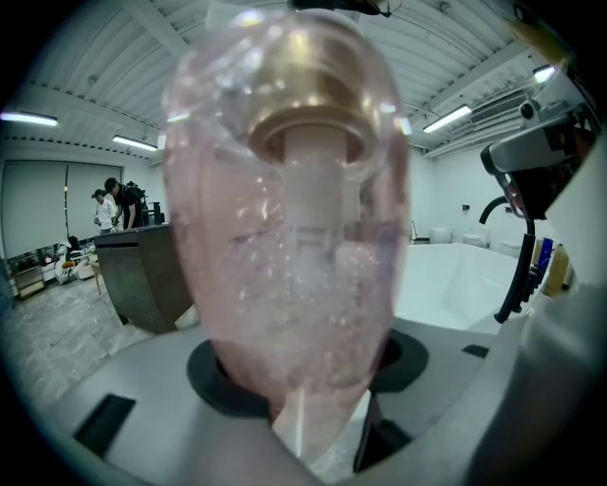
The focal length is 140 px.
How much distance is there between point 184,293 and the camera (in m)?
0.732

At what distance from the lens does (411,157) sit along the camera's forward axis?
3007 millimetres

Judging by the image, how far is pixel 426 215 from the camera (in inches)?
129.40

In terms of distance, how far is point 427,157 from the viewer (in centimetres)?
295.5

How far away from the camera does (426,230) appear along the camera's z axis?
3365mm

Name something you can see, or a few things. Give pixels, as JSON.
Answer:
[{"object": "tub", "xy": [455, 276]}, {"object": "bottle", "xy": [289, 219]}]

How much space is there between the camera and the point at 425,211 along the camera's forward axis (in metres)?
3.262

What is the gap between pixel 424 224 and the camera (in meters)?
3.337
